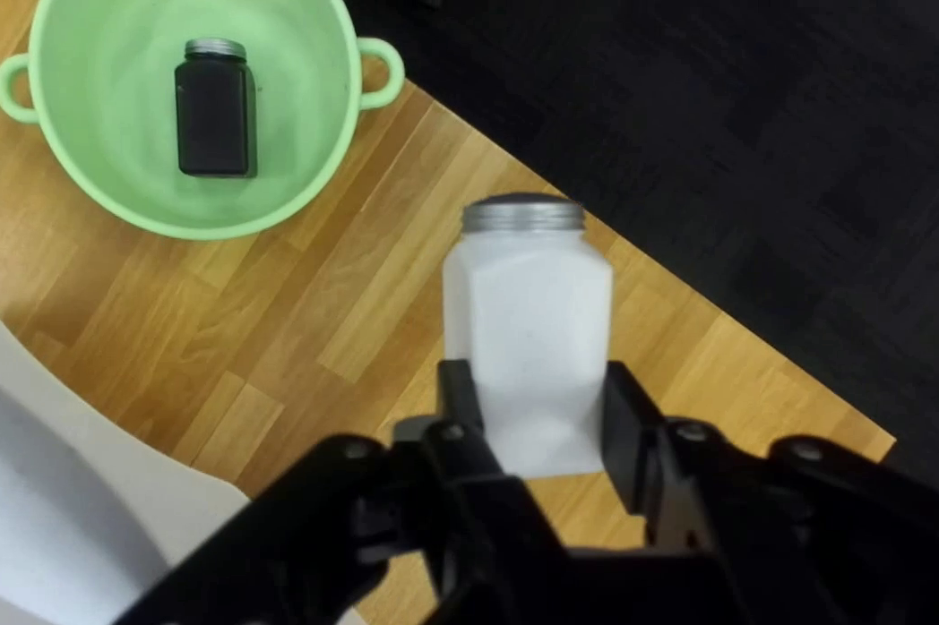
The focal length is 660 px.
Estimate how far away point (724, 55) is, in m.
1.169
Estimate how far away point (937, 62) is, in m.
1.204
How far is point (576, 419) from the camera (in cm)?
15.8
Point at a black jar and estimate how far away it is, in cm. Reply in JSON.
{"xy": [212, 117], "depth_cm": 33.5}
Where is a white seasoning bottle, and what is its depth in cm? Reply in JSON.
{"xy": [528, 304], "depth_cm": 15.3}
